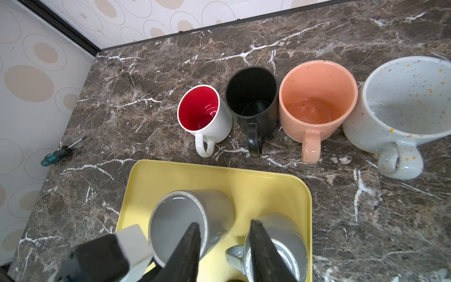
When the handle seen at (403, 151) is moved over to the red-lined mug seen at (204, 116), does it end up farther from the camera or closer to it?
farther
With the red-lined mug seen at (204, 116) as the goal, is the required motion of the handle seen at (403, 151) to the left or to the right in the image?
left
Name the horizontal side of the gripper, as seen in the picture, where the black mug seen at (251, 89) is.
right
